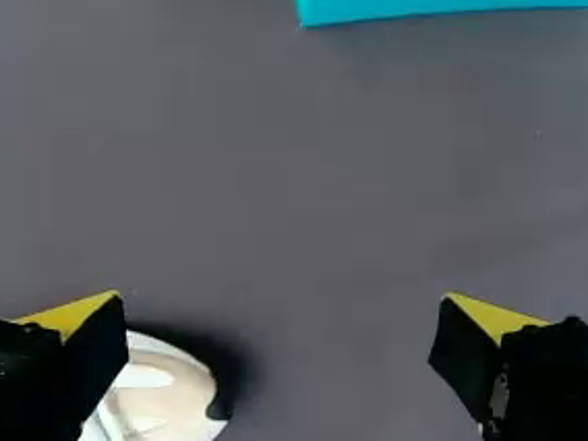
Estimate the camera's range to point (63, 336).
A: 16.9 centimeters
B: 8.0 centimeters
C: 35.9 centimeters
B
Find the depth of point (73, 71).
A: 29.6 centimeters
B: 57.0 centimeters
A
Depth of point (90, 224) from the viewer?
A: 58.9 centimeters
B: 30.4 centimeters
B
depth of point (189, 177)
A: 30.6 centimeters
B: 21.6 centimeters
A
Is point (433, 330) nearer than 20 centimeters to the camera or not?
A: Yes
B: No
B
